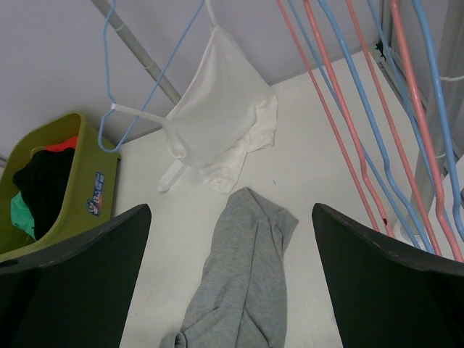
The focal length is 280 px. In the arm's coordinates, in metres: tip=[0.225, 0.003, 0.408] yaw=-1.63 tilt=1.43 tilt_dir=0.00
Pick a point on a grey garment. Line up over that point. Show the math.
Grey garment: pixel (237, 307)
Going straight down, the gripper lands at: (324, 302)
Offset right in the image ≈ -0.146 m
Offset up in the image ≈ -0.005 m
Image right, in the arm's axes = (cos(yaw), sin(yaw)) = (cos(-1.63), sin(-1.63)) = (-0.059, -0.998)
Image up, in the arm's axes = (-sin(yaw), cos(yaw)) = (0.998, -0.059)
Move = offset right × image right + offset up × image up = -0.146 × (-0.059, -0.998) + (-0.005) × (0.998, -0.059) = (0.004, 0.146) m
Target = tip + move = (0.225, 0.003) + (0.004, 0.146) = (0.229, 0.149) m
Distance to move = √(0.004² + 0.146²) = 0.146 m
Lined up before the move (within 0.02 m)? 0.146 ≥ 0.02, so no
